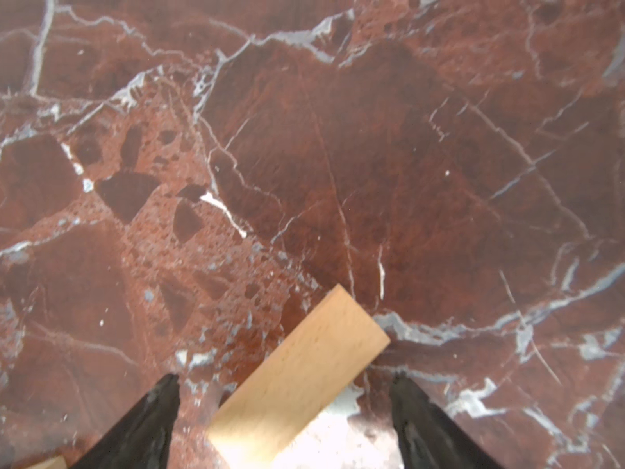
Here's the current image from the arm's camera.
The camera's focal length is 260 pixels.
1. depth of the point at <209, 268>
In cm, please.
11 cm
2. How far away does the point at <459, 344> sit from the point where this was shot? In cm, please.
11 cm
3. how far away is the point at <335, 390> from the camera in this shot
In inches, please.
4 in
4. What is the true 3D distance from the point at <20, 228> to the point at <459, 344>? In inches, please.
8 in
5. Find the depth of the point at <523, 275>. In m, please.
0.11 m
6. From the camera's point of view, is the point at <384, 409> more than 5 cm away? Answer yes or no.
Yes
